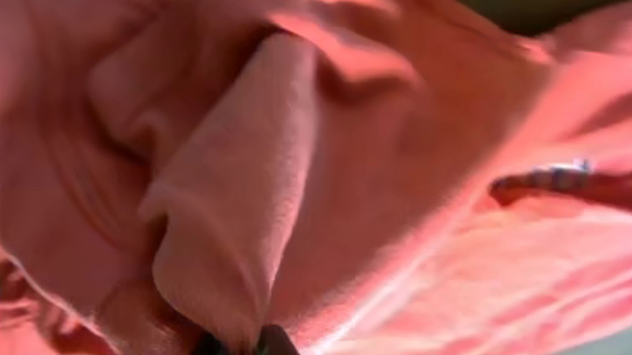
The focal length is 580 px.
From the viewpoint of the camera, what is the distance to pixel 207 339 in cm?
8.4

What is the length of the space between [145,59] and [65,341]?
10.7 centimetres

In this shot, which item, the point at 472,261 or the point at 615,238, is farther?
the point at 615,238

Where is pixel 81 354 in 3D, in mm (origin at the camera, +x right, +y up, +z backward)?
(-83, -63, -199)

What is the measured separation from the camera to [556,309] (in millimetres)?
397

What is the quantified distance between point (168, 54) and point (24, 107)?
0.044 meters

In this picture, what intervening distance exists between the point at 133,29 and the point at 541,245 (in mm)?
272

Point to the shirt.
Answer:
[259, 131]

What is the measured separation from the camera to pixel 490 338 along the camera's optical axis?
0.374m

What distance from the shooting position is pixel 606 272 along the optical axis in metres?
0.404

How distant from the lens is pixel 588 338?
43.4 centimetres

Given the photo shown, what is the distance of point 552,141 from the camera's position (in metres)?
0.300

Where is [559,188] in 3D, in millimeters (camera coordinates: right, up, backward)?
(131, -5, -335)

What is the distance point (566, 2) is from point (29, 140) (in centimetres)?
25.2

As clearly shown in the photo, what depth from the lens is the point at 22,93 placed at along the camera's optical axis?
15.6 centimetres

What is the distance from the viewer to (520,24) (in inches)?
11.01

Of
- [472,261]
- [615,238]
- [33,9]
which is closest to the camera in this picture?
[33,9]
